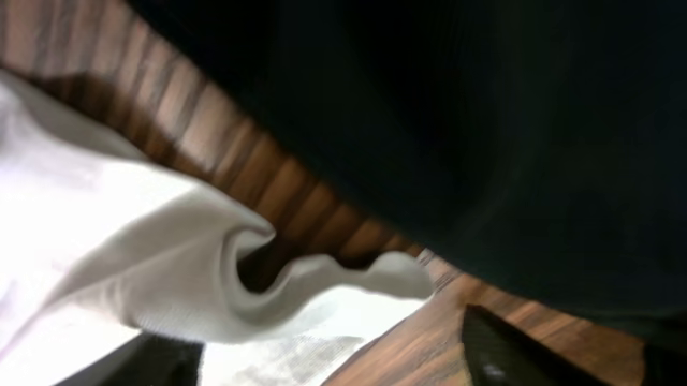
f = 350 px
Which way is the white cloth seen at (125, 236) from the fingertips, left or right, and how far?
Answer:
4.8 centimetres to the left
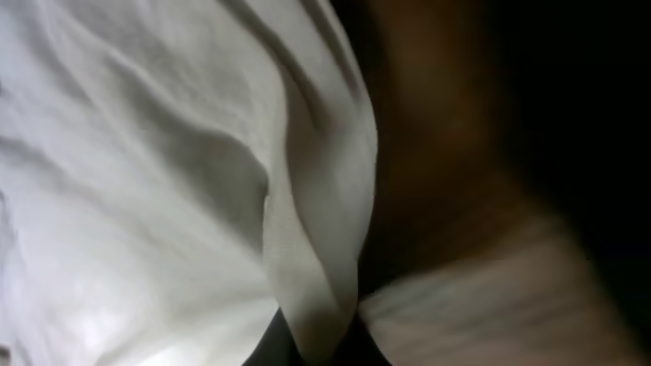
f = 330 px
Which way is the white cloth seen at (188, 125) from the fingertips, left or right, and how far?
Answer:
3.9 centimetres to the left
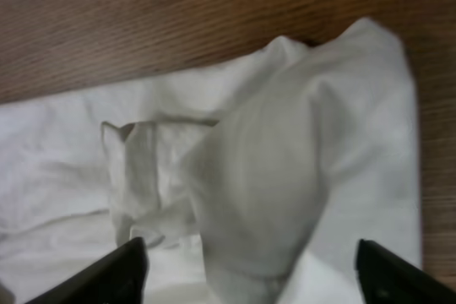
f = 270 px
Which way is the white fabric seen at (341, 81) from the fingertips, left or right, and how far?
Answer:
4.1 centimetres to the right
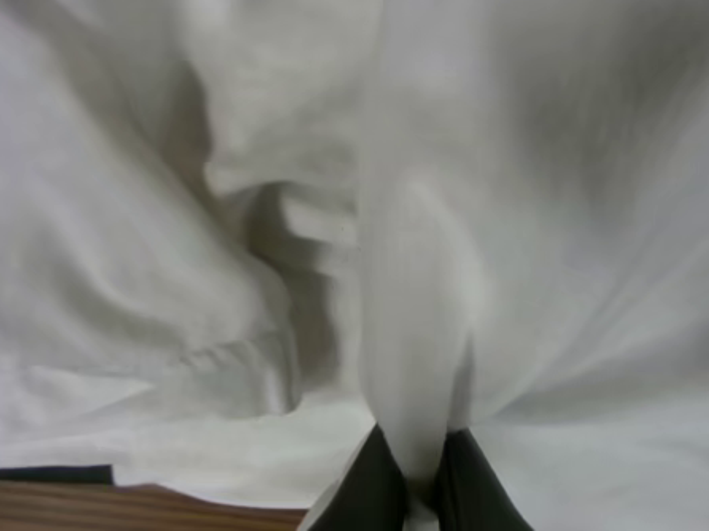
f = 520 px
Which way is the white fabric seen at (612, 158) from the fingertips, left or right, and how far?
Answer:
4.4 centimetres to the right
